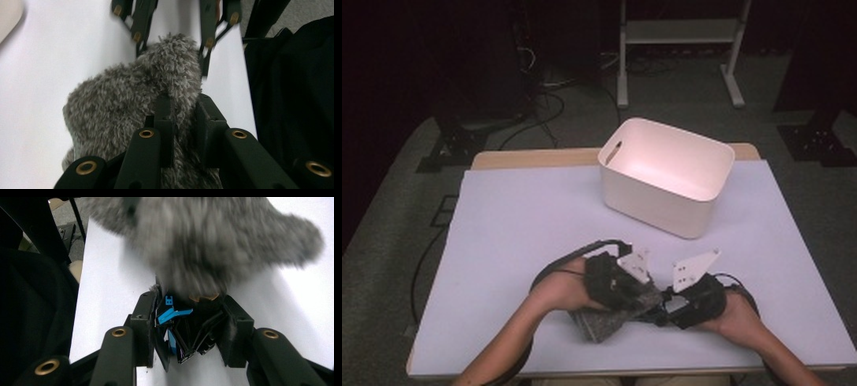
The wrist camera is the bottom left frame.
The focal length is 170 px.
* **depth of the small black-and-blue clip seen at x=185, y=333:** 8.4 cm
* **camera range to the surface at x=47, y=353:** 19.3 cm
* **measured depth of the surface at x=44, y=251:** 42.0 cm
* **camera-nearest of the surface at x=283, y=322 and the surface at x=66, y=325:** The surface at x=283, y=322
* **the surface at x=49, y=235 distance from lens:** 39.5 cm
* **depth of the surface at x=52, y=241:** 40.8 cm
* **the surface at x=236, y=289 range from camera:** 14.8 cm
